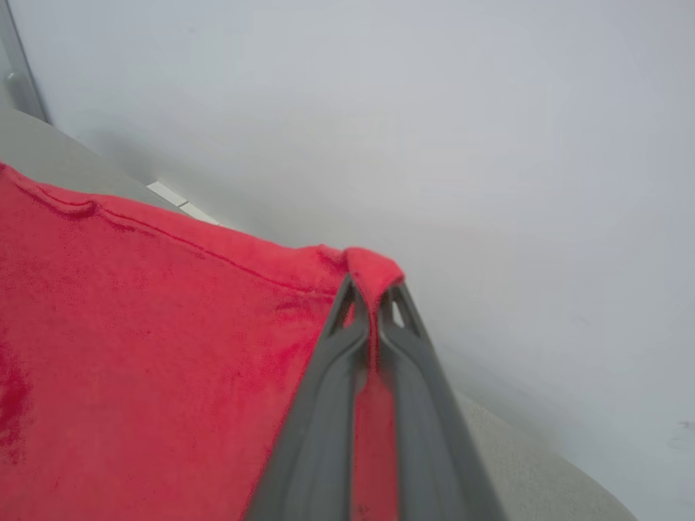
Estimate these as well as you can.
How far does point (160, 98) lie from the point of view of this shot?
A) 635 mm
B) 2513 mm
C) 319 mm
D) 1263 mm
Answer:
A)
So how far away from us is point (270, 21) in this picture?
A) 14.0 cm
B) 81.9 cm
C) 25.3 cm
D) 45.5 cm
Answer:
D)
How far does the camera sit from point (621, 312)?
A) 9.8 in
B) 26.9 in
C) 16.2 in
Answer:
C)
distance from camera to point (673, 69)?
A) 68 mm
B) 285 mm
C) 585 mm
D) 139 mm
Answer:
B)
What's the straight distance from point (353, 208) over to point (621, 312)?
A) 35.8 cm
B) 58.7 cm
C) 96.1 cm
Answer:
A)
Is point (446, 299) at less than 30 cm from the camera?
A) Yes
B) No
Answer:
B)
